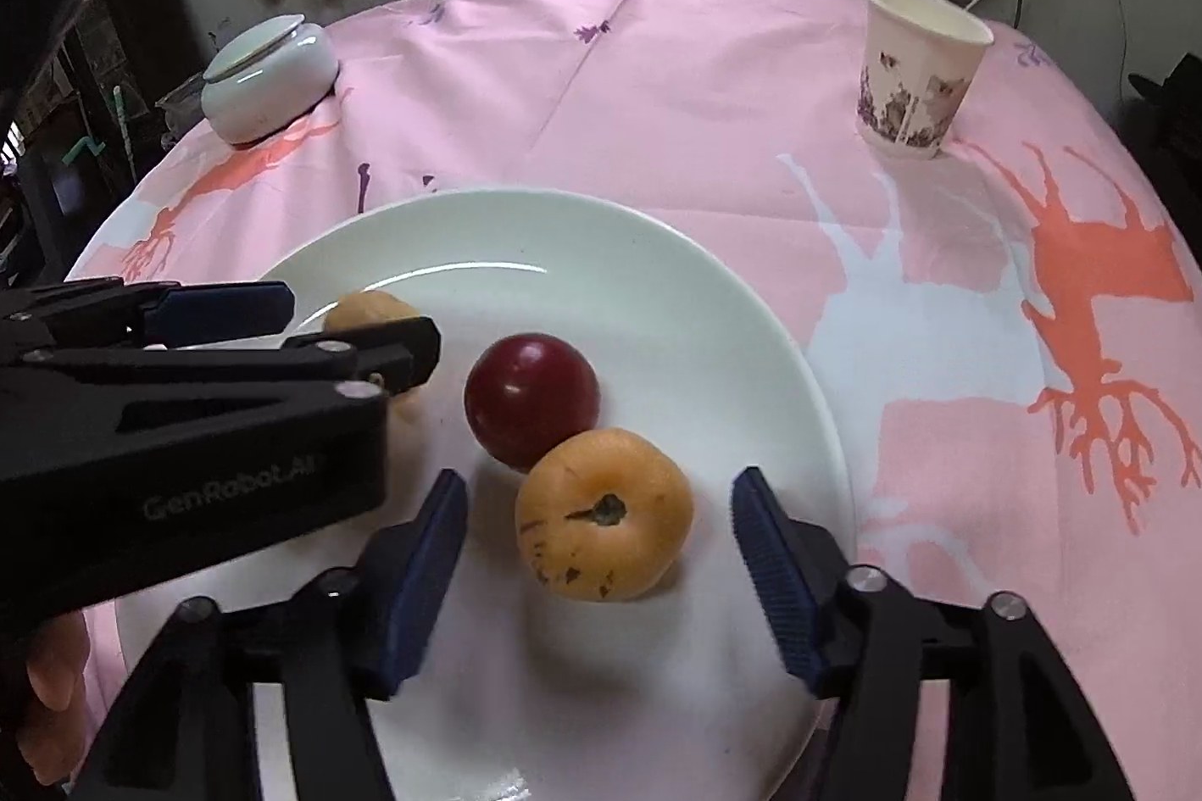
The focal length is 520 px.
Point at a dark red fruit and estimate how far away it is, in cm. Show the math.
Position in the image: (531, 394)
Edge pixels: (473, 431), (584, 358)
Size in pixels = √((584 - 473)² + (431 - 358)²) = 133 px
True size ≈ 3.9 cm
Depth = focal length · true size / size in pixels = 520 · 3.9 / 133 = 15.2 cm
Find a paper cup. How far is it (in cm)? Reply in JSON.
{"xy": [922, 54], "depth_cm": 18.4}
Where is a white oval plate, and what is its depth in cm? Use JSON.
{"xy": [564, 747], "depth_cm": 11.1}
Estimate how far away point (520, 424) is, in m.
0.140
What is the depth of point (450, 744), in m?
0.113
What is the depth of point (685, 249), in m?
0.171
